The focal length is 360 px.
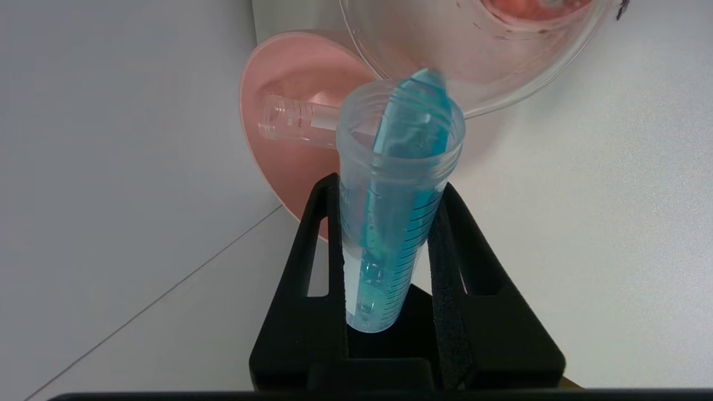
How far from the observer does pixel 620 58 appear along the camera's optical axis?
171 millimetres

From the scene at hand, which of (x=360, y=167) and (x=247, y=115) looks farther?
(x=247, y=115)

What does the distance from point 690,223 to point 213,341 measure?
474 millimetres

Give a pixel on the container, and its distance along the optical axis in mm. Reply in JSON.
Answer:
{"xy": [473, 67], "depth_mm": 216}

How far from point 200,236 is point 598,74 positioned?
0.349 m

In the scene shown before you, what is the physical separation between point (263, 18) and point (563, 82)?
23.0 cm

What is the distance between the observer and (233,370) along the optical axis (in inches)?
20.72

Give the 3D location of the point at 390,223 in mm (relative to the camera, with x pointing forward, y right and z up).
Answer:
(105, 11, -8)

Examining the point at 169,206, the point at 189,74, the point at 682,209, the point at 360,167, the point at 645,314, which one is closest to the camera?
the point at 360,167

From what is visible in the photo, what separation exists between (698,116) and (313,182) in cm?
23.2

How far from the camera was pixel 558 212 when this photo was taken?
232 millimetres

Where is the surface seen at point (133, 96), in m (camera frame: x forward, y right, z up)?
(0.251, -0.154, 0.071)

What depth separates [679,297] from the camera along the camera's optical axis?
0.213 meters

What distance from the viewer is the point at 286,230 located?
490 millimetres

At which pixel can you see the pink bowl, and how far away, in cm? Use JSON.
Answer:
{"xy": [289, 167], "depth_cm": 28.6}

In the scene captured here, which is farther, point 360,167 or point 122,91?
point 122,91

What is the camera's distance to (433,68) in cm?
23.3

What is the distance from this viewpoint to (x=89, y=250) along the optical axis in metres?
0.274

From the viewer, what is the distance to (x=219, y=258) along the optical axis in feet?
1.315
